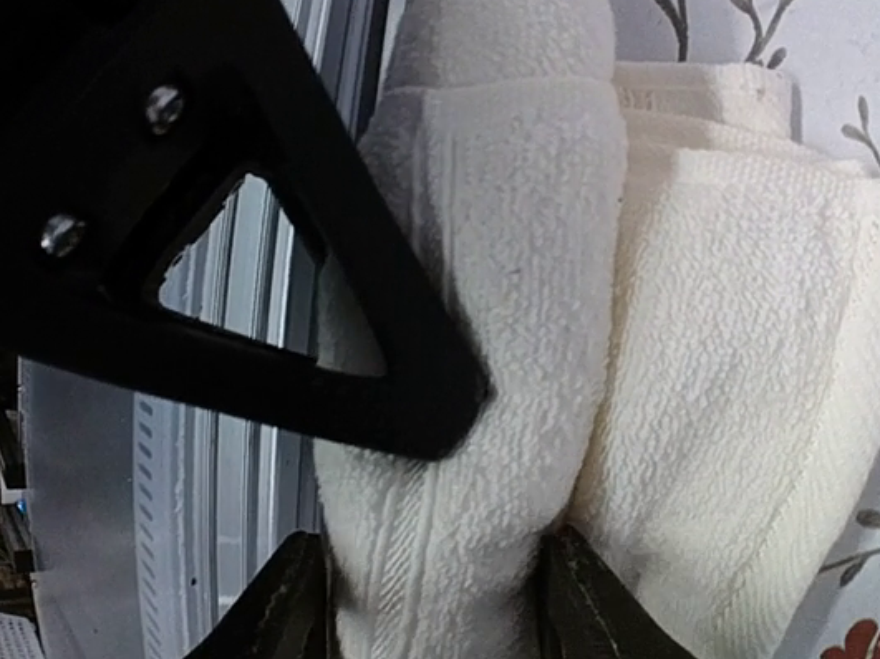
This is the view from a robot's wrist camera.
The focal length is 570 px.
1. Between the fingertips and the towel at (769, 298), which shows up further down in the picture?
the fingertips
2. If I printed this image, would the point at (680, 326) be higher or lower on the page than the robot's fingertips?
higher
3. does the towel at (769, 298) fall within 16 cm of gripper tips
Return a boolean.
true
